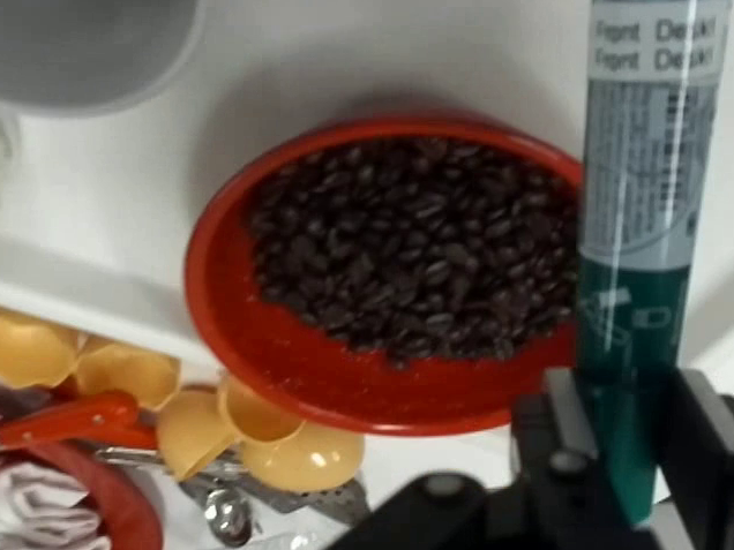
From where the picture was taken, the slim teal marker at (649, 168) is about 0.133 meters away.
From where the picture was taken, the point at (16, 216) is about 0.344 meters away.
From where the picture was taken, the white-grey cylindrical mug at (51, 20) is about 0.211 meters away.
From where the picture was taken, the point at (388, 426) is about 0.349 meters away.
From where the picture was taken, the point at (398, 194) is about 0.307 meters away.
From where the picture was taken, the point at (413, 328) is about 0.337 meters away.
